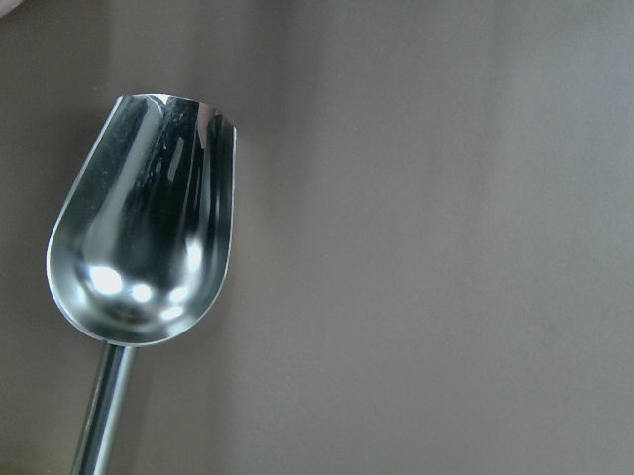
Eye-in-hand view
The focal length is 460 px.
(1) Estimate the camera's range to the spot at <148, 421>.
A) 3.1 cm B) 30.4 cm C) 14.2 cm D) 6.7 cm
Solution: B
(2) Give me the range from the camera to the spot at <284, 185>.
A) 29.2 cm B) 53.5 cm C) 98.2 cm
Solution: A
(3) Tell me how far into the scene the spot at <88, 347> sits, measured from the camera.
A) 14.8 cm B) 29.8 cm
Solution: B
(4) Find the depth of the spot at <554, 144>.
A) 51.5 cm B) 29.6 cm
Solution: B
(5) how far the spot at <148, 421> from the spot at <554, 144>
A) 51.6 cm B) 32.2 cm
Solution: B
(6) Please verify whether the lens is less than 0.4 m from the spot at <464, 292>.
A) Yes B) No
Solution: A
